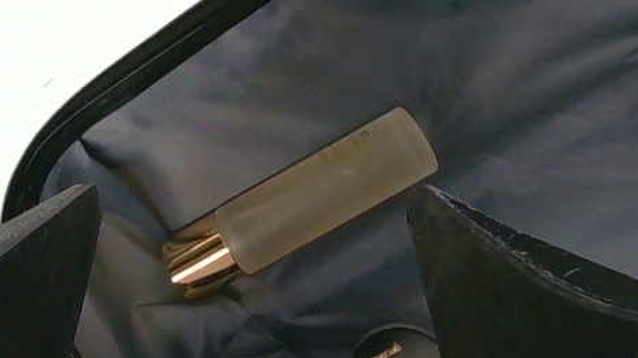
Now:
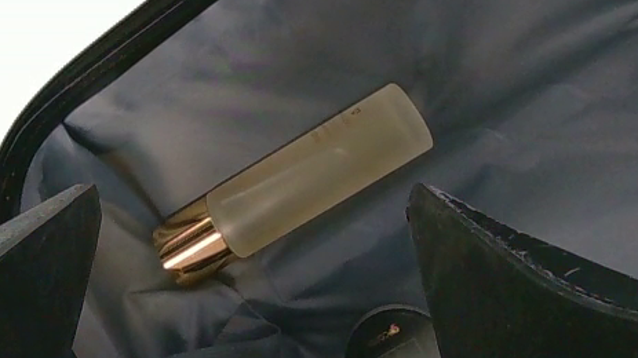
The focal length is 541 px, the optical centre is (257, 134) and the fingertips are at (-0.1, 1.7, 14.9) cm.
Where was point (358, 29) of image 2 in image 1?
[369, 55]
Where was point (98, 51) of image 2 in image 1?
[117, 72]
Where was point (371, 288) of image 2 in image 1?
[374, 306]
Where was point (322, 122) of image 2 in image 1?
[330, 143]
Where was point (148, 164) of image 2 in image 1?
[159, 180]
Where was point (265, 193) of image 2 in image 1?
[273, 211]
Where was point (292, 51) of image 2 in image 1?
[305, 75]
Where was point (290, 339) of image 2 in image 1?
[294, 355]
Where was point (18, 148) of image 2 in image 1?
[36, 162]
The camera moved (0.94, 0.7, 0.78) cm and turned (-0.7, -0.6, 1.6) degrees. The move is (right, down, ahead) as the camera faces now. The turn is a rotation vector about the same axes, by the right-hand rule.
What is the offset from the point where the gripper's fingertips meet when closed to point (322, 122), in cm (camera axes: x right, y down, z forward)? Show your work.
Match in image 1: (330, 143)
Lens distortion: small
Corrected for the turn = (330, 143) rotated by (0.7, 0.6, -1.6) degrees = (336, 134)
Parallax in x = 336 - 322 = 14 px
Pixels from centre = 336 - 257 = 79 px
Depth = (focal length × move right - pixels from centre × move ahead) / parallax = (541 × 0.94 - 79 × 0.78) / 14 = (508.54 - 61.62) / 14 = 446.92 / 14 = 31.9 cm
Right of the camera = (x - centre x) × depth / focal length = (322 - 257) × 31.9 / 541 = 3.8 cm
Down from the camera = (y - centre y) × depth / focal length = (122 - 134) × 31.9 / 541 = -0.7 cm
From the fingertips = (right, down, depth) - fingertips = (3.8, -0.7, 31.9) - (-0.1, 1.7, 14.9) = (3.9, -2.4, 17.0) cm
Between the fingers? no
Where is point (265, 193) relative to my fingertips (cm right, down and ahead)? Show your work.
Match in image 1: (273, 211)
Lens distortion: small
Corrected for the turn = (273, 211) rotated by (0.7, 0.6, -1.6) degrees = (281, 204)
Parallax in x = 281 - 265 = 16 px
Pixels from centre = 281 - 257 = 24 px
Depth = (focal length × move right - pixels from centre × move ahead) / parallax = (541 × 0.94 - 24 × 0.78) / 16 = (508.54 - 18.72) / 16 = 489.82 / 16 = 30.6 cm
Right of the camera = (x - centre x) × depth / focal length = (265 - 257) × 30.6 / 541 = 0.5 cm
Down from the camera = (y - centre y) × depth / focal length = (193 - 134) × 30.6 / 541 = 3.3 cm
From the fingertips = (right, down, depth) - fingertips = (0.5, 3.3, 30.6) - (-0.1, 1.7, 14.9) = (0.6, 1.6, 15.7) cm
Between the fingers? no
